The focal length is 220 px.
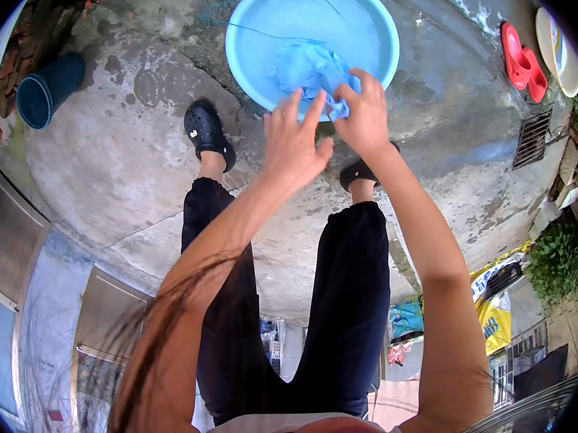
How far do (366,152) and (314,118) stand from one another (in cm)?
8.9

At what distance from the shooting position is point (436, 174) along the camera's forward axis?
0.792m

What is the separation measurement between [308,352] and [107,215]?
1335mm

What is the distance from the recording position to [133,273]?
1750 millimetres

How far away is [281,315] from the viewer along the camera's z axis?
3.128 meters

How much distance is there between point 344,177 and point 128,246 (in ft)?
5.374

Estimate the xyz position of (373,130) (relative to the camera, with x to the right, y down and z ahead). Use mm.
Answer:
(124, -125, 288)

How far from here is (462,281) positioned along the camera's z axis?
0.223 m

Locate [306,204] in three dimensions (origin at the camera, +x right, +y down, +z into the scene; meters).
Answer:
(0.080, -0.053, 0.991)

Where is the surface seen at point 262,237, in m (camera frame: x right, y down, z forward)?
(-0.148, 0.118, 1.228)

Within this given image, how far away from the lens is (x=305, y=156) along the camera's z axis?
0.914 feet

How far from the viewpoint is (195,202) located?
51.0cm

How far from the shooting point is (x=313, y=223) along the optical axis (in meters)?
1.115

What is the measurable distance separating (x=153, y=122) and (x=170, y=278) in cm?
62.2

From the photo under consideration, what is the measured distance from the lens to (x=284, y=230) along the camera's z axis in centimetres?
117.0

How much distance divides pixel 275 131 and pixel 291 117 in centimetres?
3.1

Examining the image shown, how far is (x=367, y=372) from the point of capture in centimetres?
38.4
